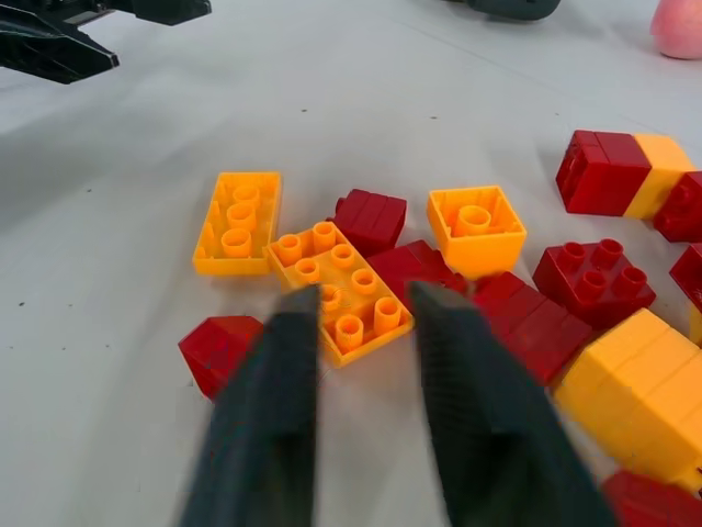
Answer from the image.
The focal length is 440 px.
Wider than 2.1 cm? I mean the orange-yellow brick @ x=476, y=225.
yes
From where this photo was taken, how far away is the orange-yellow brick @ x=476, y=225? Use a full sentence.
Measured from the camera, the orange-yellow brick @ x=476, y=225 is 179 mm away.
